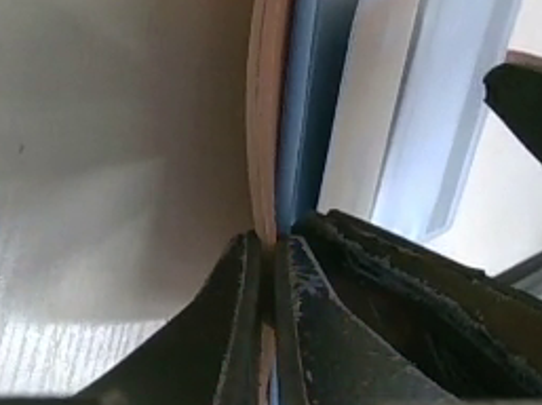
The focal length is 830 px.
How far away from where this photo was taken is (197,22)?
5.76 inches

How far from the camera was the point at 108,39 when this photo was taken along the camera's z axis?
13.1cm

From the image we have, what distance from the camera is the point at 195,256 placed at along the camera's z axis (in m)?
0.179

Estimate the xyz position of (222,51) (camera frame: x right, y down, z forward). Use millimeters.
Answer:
(-9, -29, 156)

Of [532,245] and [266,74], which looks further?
[532,245]

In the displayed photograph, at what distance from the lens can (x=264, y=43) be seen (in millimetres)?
145

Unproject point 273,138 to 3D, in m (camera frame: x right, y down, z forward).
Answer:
(0.000, -0.012, 0.147)

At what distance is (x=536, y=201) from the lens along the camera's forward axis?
41.0 cm

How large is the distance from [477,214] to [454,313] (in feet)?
0.694

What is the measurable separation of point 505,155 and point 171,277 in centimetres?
19.6

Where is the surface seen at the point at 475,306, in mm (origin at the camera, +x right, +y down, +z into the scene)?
(31, 16, 125)

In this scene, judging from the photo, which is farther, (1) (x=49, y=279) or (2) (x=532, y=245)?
(2) (x=532, y=245)

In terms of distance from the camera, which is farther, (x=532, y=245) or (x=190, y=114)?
(x=532, y=245)

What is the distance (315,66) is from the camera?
0.149 m

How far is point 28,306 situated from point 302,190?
52 mm

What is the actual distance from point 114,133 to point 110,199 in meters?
0.013

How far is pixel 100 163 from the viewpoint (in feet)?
0.464

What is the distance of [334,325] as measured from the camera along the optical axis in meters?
0.100

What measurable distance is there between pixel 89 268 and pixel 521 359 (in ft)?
0.253

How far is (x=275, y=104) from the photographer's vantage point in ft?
0.477
